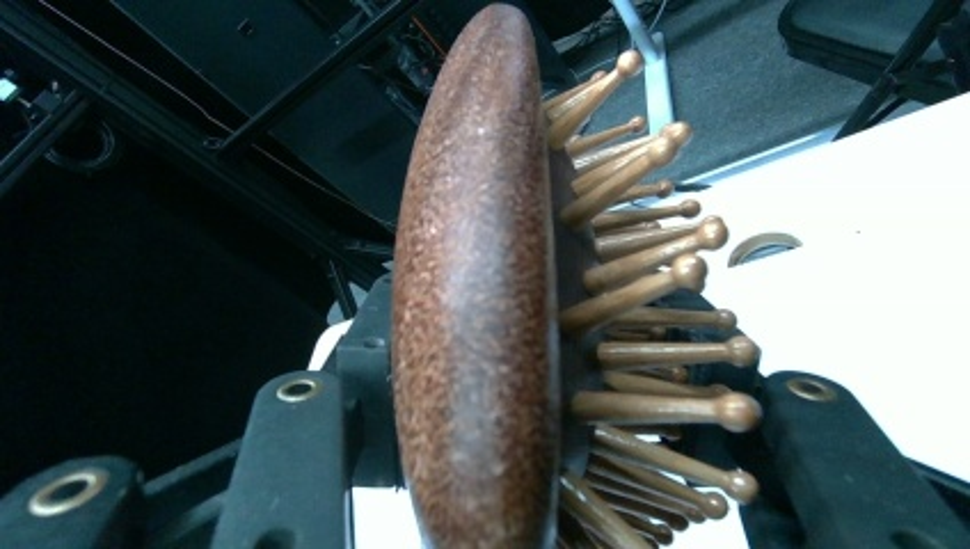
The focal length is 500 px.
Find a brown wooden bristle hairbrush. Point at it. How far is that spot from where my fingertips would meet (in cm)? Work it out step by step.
Where the fingertips would meet: pixel (523, 302), depth: about 11.2 cm
Brown wooden bristle hairbrush: pixel (541, 376), depth: about 5.3 cm
Ahead = object depth - fingertip depth = 5.3 - 11.2 = -5.9 cm
Right of the fingertips: about -0.3 cm
Down from the fingertips: about 0.4 cm
Total distance = sqrt(ahead^2 + right^2 + down^2) = sqrt((-5.9)^2 + (-0.3)^2 + 0.4^2) = 5.9 cm
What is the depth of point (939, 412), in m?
0.23
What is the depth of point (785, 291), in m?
0.30
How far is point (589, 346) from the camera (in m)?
0.07
